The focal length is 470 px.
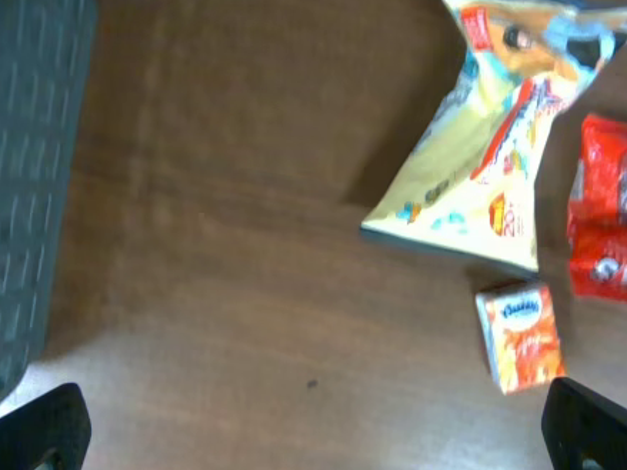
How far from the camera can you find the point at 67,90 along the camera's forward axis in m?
0.32

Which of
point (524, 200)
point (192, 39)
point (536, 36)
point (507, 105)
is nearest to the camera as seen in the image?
point (536, 36)

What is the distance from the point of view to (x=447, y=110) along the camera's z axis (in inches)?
13.67

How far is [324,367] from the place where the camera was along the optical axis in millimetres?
377

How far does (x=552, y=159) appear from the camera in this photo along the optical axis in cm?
36.5

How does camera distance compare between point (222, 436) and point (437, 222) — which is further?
point (222, 436)

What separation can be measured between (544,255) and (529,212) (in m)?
0.06

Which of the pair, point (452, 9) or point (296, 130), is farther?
point (296, 130)

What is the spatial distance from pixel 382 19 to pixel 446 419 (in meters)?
0.33

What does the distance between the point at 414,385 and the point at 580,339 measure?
0.464 feet

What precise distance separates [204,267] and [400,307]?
0.527ft

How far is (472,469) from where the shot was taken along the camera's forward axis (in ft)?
1.26

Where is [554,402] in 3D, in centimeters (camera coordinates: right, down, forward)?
(4.8, 3.3, 9.0)

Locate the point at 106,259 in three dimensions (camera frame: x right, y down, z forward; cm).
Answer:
(-16.6, 2.0, 37.2)

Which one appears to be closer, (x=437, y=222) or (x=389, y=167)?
(x=437, y=222)

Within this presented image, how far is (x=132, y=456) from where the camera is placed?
38.4 cm

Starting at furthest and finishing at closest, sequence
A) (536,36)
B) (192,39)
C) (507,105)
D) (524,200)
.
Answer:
(192,39) → (524,200) → (507,105) → (536,36)

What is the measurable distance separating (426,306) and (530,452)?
15.5 centimetres

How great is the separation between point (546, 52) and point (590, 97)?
0.12 meters

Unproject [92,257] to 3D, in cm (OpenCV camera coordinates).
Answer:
(-17.7, 1.8, 37.2)

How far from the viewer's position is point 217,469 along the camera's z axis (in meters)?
0.38

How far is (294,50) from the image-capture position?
361 millimetres

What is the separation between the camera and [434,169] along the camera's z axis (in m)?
0.33
